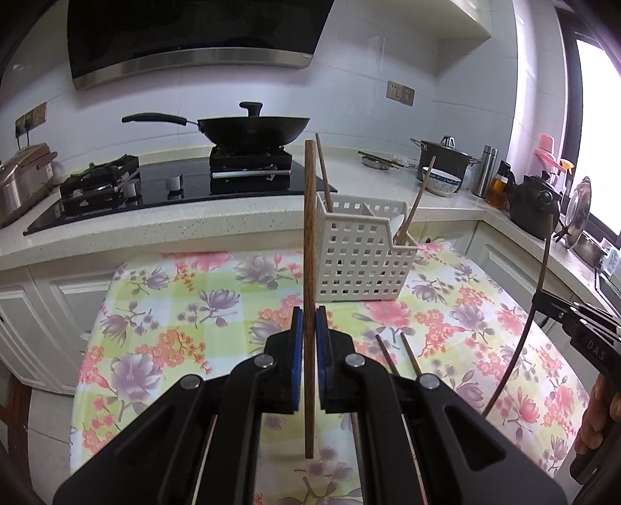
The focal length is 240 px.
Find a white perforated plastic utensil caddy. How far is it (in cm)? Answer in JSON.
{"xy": [359, 262], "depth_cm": 32.4}
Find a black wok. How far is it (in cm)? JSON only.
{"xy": [253, 132], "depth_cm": 48.5}
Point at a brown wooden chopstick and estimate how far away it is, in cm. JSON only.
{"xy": [384, 351], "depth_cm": 28.8}
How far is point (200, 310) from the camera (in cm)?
31.8
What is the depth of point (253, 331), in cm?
30.3
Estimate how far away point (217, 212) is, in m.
0.379
